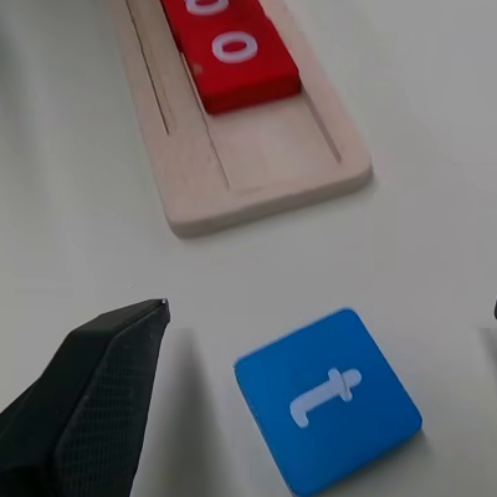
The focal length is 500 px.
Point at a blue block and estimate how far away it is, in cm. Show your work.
Position in the image: (332, 408)
Opposite edges: (295, 332), (362, 466)
Size in the image = sqrt((362 - 295)**2 + (466 - 332)**2) = 150 px
Physical size ~ 3.2 cm
Distance = focal length * physical size / size in the image = 500 * 3.2 / 150 = 10.7 cm
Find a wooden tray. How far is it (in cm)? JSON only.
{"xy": [251, 163], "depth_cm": 15.0}
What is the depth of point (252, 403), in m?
0.108
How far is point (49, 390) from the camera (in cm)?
6.4
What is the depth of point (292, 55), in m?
0.169
